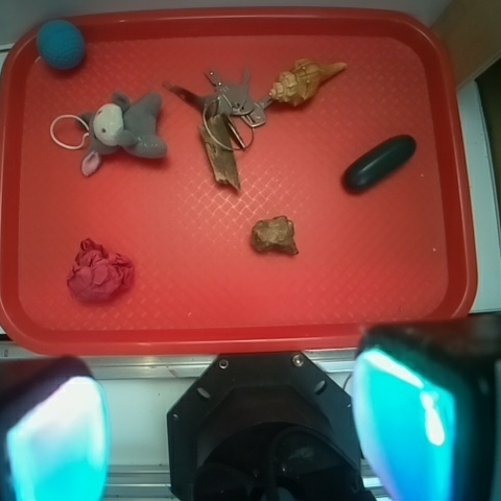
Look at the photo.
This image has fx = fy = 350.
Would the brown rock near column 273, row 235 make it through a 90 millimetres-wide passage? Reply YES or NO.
YES
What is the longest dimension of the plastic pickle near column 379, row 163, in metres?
close to 0.078 metres
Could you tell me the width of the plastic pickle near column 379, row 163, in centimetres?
It measures about 2.8 centimetres.
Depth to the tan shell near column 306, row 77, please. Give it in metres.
That's 0.311 metres.
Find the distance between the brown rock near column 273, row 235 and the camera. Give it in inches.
I'd say 11.7 inches.
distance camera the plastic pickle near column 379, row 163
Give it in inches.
I'd estimate 12.0 inches.
